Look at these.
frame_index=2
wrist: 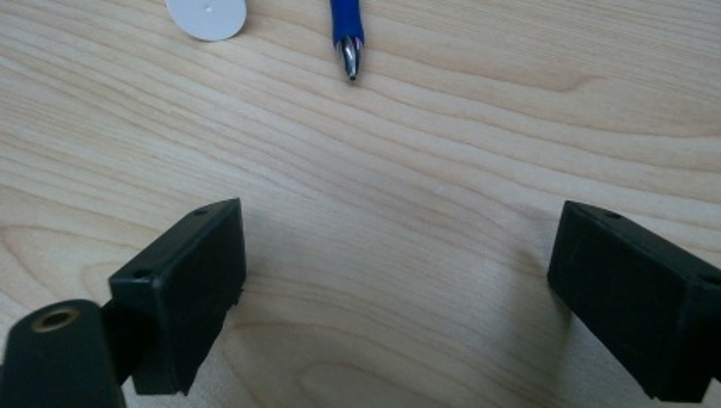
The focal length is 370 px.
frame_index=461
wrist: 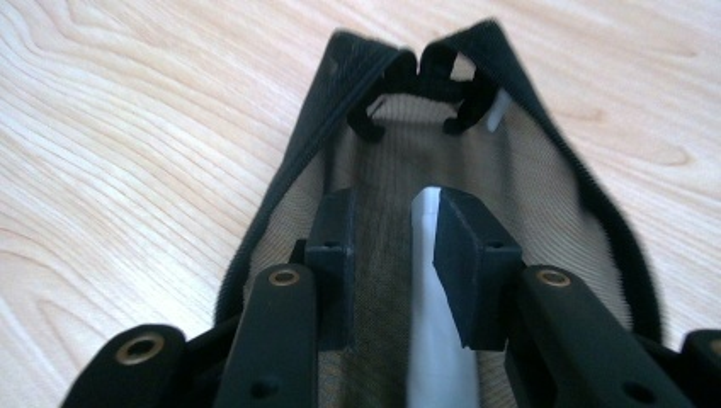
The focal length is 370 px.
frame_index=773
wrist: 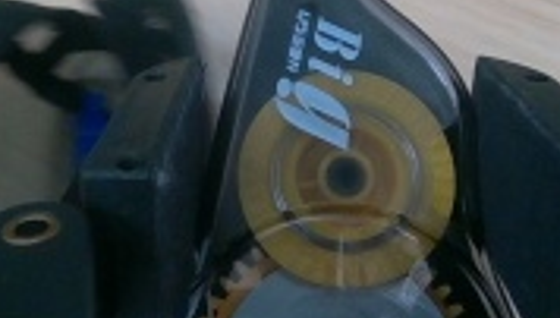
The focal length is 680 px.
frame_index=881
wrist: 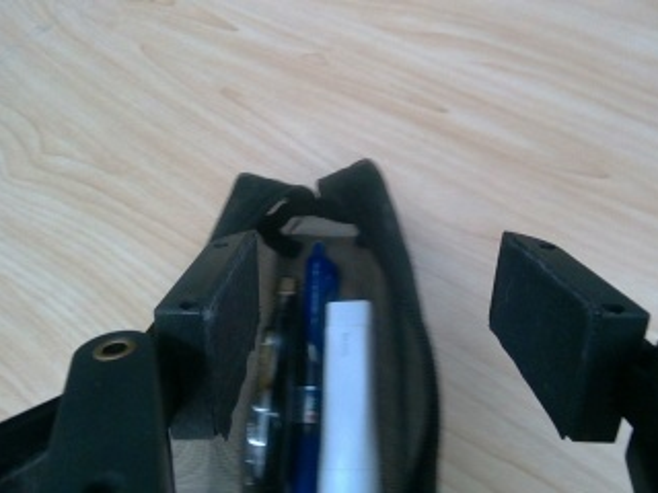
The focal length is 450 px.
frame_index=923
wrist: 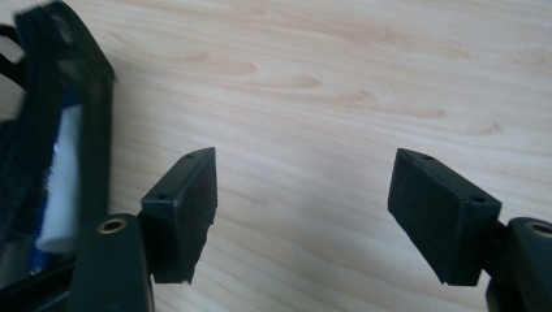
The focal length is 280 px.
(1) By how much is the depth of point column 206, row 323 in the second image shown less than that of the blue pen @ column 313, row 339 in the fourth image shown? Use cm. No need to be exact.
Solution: 5 cm
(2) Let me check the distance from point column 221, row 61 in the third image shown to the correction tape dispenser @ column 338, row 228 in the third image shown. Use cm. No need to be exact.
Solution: 18 cm
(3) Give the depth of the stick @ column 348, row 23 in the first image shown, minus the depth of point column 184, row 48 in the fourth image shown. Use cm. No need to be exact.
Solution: -20 cm
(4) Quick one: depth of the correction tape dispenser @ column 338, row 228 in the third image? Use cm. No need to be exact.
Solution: 8 cm
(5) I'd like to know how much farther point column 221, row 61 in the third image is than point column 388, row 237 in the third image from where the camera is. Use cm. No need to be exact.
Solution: 17 cm
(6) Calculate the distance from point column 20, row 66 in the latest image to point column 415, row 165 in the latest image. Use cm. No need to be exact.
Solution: 25 cm
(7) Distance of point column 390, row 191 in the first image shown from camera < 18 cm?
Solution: yes
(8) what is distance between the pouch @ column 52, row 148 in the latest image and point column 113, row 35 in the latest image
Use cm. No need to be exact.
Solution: 15 cm
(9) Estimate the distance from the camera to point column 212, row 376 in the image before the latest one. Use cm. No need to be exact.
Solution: 7 cm
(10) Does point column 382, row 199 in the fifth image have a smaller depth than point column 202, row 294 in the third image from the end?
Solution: no
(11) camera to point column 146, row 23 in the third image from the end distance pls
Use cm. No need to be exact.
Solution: 19 cm
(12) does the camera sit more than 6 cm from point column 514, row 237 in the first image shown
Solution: yes
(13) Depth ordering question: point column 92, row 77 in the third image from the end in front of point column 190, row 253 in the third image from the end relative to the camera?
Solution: no
